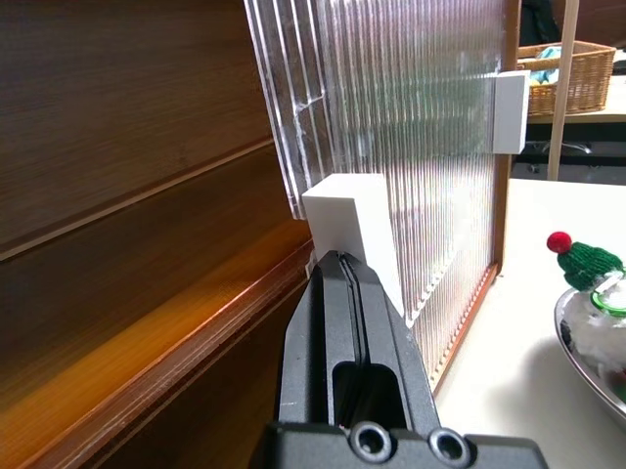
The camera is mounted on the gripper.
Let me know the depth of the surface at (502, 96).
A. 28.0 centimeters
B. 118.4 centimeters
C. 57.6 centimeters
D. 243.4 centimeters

A. 28.0 centimeters

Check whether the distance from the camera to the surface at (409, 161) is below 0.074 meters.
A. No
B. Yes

A. No

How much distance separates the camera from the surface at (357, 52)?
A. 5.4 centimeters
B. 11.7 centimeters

B. 11.7 centimeters

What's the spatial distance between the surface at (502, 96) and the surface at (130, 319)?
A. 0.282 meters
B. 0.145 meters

A. 0.282 meters

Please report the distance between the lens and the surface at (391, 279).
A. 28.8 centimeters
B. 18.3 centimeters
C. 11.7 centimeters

C. 11.7 centimeters

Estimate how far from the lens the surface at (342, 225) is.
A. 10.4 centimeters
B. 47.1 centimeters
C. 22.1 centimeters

A. 10.4 centimeters

